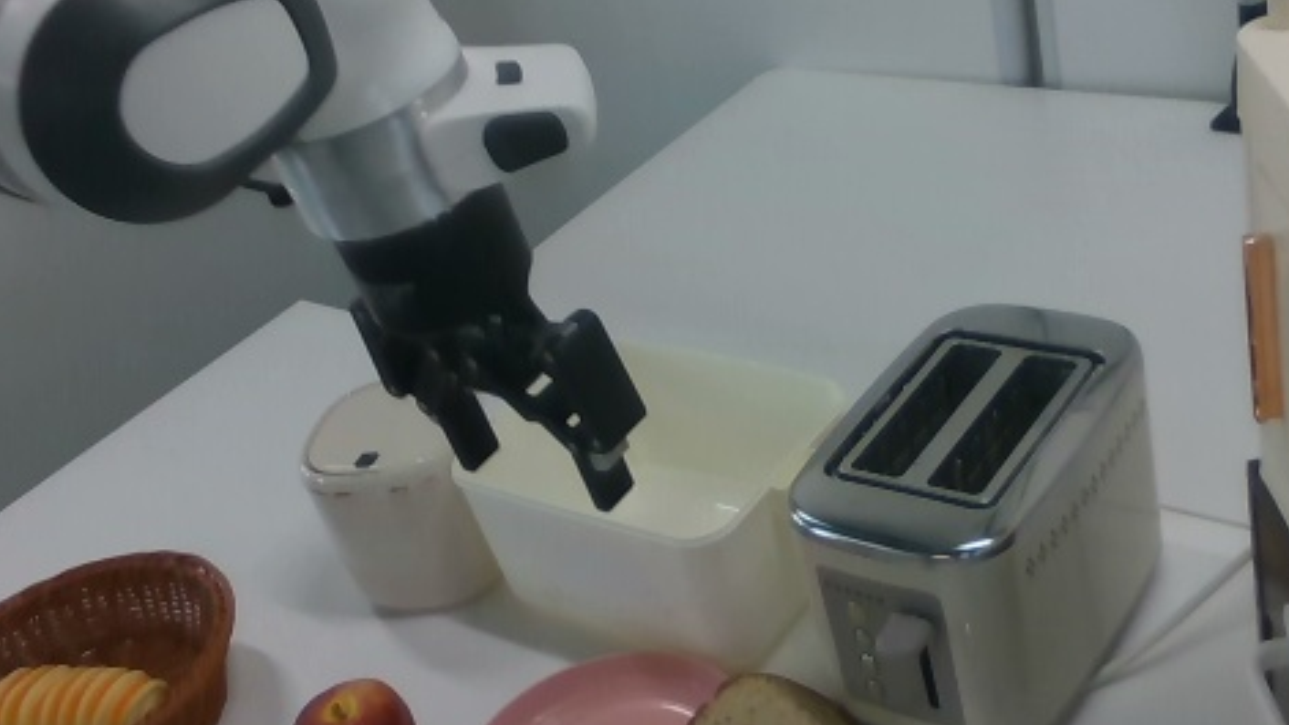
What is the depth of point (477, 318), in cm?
69.8
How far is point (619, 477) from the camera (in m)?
0.75
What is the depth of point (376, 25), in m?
0.62
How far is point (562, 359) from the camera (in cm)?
69.0
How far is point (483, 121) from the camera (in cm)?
65.1
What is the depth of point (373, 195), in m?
0.65
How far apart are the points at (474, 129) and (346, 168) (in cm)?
5.2
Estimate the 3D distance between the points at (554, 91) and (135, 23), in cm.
16.8
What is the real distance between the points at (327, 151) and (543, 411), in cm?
15.2
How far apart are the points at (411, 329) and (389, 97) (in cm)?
10.8
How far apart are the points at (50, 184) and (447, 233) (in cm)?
16.0
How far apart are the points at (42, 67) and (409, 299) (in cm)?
18.6
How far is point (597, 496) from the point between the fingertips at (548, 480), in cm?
5.0
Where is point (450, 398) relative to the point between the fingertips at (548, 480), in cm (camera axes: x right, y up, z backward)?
-4.8, 3.9, -0.3
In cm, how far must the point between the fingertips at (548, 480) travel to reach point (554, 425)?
7.0
